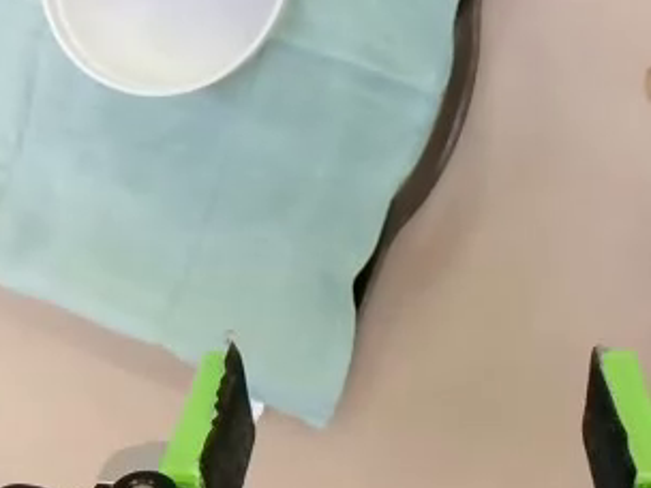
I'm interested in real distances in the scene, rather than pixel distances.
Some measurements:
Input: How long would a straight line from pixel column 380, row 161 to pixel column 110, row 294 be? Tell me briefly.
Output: Roughly 5.9 in.
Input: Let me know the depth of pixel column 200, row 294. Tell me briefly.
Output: It's 14.9 in away.
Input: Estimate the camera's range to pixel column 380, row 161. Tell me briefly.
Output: About 13.8 in.
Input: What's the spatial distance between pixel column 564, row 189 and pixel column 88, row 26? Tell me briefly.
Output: Around 9.2 in.
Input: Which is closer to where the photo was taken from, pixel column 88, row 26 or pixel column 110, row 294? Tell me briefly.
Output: Should be pixel column 88, row 26.
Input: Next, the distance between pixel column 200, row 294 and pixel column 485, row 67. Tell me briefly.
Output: Best guess: 6.9 in.
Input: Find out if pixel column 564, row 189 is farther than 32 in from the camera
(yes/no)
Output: no
